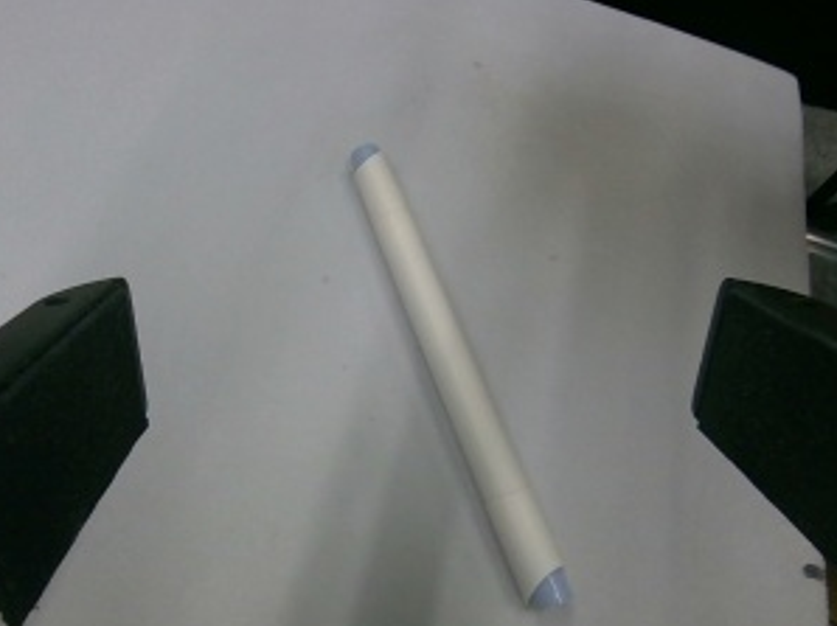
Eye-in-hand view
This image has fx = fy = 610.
<question>Length of the pen (longest side)? I need it in cm. Round it.</question>
<answer>15 centimeters</answer>
<question>Let me know the depth of the pen. I need it in cm. Round it.</question>
<answer>17 centimeters</answer>
